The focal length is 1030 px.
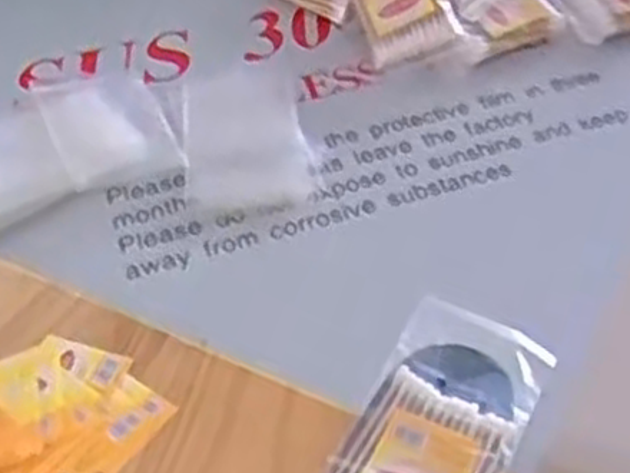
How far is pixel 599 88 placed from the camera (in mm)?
644

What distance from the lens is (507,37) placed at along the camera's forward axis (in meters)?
0.66

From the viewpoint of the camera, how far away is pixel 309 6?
2.287ft

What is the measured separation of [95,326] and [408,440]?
6.08 inches

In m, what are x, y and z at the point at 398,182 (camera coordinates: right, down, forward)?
(0.049, -0.031, 0.600)

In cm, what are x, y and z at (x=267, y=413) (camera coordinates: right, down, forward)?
(-2.0, 7.5, 44.7)

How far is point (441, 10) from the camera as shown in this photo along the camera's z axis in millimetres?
649

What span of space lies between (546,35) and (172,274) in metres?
0.29

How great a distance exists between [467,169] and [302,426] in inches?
9.02

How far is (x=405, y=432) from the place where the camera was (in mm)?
428

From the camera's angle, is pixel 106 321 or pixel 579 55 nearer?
pixel 106 321

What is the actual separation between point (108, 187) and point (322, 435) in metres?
0.23

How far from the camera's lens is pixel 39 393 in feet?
1.48

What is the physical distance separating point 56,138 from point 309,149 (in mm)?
145

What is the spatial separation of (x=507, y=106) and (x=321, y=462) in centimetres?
29.9

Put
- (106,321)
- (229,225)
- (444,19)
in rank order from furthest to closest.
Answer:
(444,19), (229,225), (106,321)

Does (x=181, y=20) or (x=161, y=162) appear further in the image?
(x=181, y=20)

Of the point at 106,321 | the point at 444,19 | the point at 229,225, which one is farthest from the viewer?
the point at 444,19

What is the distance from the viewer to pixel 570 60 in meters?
0.65

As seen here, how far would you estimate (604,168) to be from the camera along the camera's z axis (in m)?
0.63

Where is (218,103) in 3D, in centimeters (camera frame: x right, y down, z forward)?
(-5.9, -8.1, 63.2)

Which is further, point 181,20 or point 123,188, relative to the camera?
point 181,20

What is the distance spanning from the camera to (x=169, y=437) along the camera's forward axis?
43.4 cm
